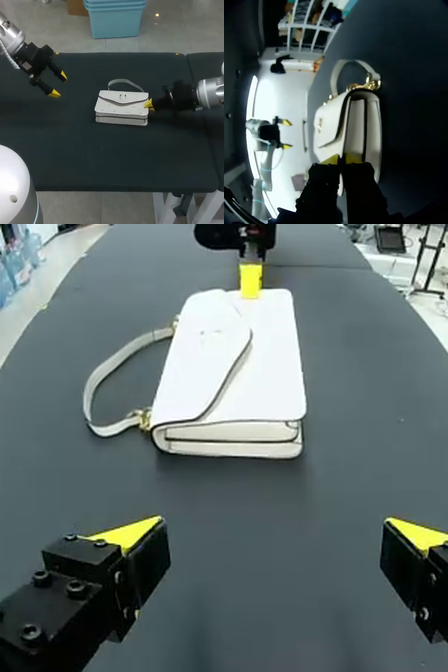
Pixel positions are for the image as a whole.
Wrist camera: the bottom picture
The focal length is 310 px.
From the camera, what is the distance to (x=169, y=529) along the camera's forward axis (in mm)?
262

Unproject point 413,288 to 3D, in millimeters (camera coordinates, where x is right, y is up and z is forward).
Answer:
(1308, 1118, 1697)

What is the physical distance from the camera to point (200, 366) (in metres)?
0.281

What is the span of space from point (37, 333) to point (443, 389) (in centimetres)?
64.0

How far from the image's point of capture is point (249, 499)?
0.889ft

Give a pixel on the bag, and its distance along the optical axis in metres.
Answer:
(231, 377), 0.270 metres

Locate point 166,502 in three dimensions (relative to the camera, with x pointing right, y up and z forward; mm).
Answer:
(-52, -49, 276)

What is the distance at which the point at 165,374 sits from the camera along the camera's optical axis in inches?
11.29

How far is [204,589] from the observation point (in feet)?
0.757

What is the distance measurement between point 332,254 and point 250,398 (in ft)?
1.716

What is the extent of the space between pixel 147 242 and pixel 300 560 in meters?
0.787

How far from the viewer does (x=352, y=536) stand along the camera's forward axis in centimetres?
24.2

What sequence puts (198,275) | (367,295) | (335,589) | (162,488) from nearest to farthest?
(335,589)
(162,488)
(367,295)
(198,275)

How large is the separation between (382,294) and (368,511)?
41.4 cm

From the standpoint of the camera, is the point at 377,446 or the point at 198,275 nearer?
the point at 377,446

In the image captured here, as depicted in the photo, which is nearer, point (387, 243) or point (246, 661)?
point (246, 661)

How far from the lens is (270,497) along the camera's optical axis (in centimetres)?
27.0

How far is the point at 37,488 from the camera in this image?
292mm
